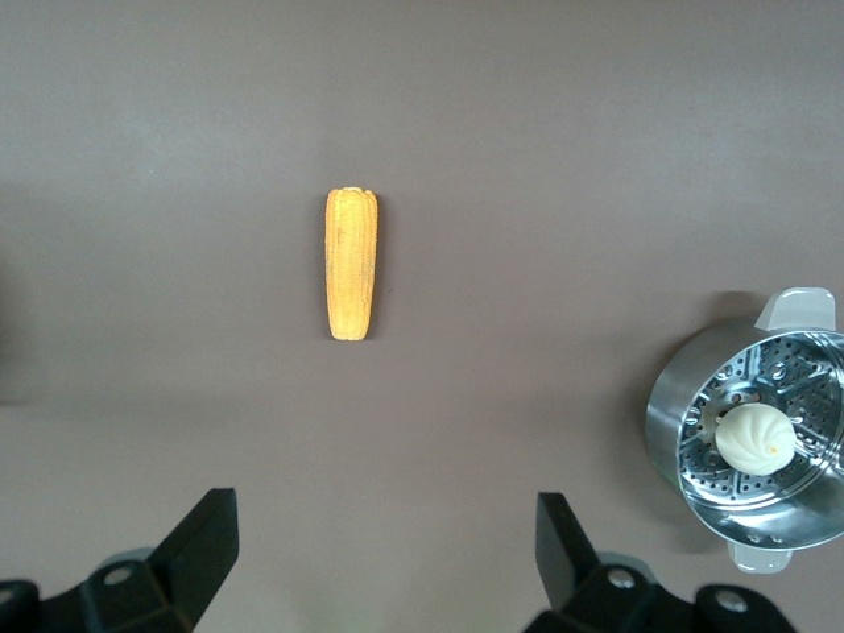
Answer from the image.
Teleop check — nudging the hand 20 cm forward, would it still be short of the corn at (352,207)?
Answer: Yes
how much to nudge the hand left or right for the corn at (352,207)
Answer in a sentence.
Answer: Measured left/right from the fingertips, the corn at (352,207) sits 5.6 cm to the left.
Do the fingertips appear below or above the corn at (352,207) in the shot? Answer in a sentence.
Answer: The fingertips appear below the corn at (352,207) in the shot.
